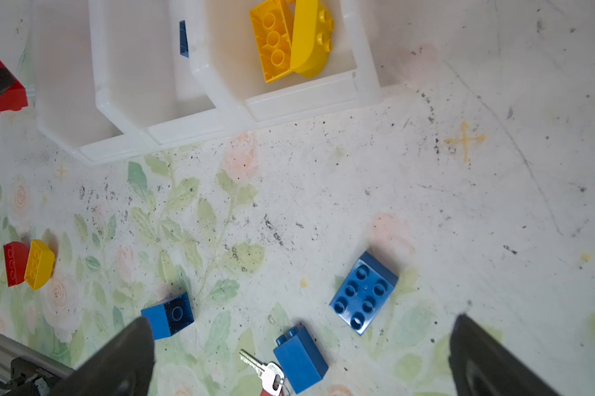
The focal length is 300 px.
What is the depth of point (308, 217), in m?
0.271
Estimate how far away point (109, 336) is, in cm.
40.0
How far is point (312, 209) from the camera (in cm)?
26.9
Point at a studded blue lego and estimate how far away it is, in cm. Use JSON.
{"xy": [361, 297], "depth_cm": 23.0}
